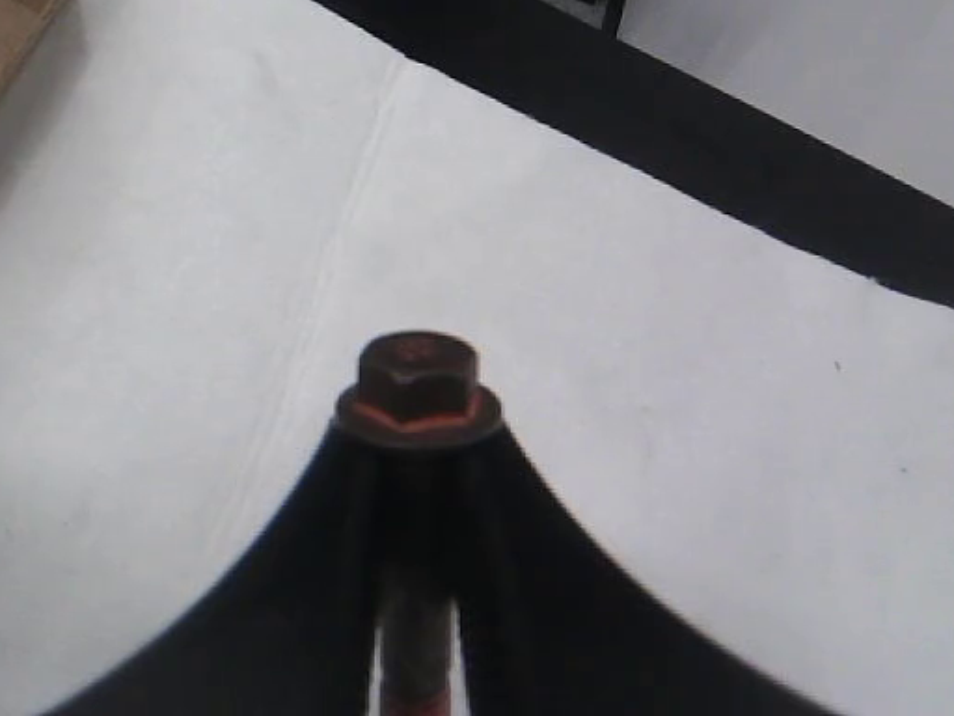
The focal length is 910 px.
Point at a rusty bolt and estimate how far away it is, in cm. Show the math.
Location: (418, 375)
Edges: (358, 377), (476, 377)
Size in pixels = 476 - 358 = 118 px
Actual size ≈ 1.4 cm
Distance from the camera = focal length · actual size / size in pixels = 910 · 1.4 / 118 = 10.8 cm
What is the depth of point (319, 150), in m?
0.39
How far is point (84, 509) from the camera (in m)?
0.31
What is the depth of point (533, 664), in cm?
6.6
